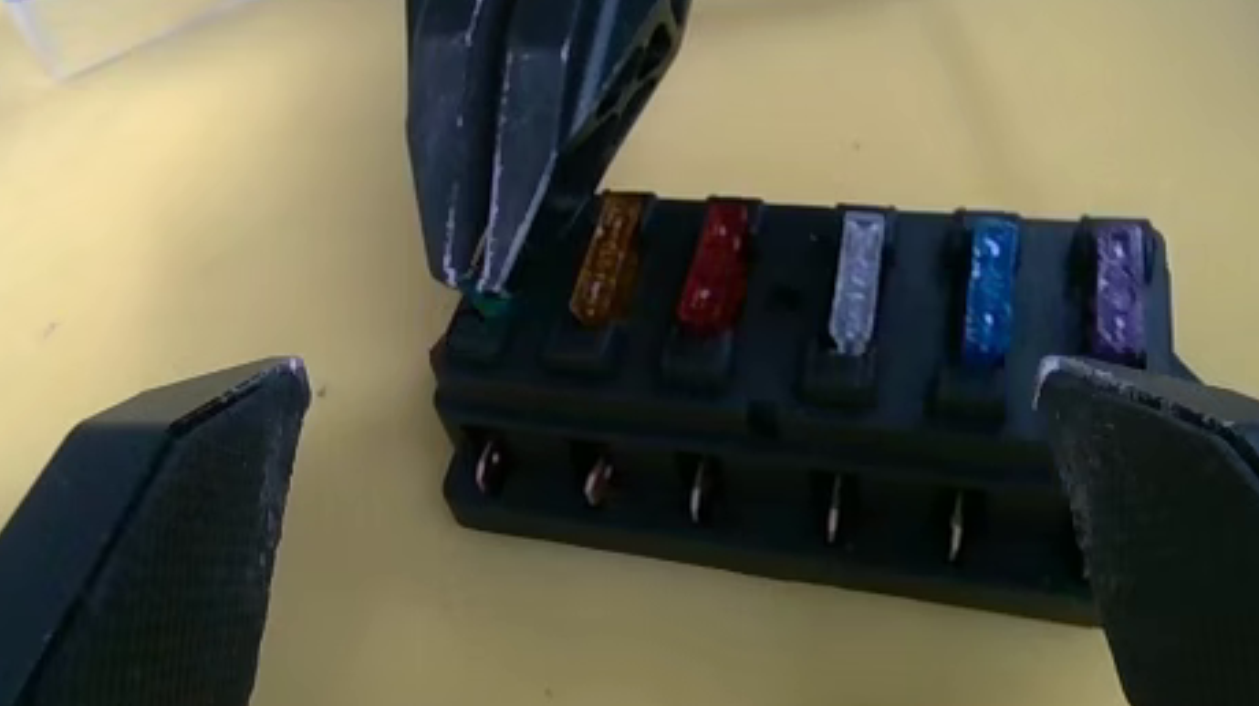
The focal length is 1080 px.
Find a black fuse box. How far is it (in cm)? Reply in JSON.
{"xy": [745, 447], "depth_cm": 13.2}
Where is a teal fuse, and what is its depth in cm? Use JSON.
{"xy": [994, 233], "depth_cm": 13.3}
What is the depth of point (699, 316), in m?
0.13
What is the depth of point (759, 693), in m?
0.14
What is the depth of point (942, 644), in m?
0.14
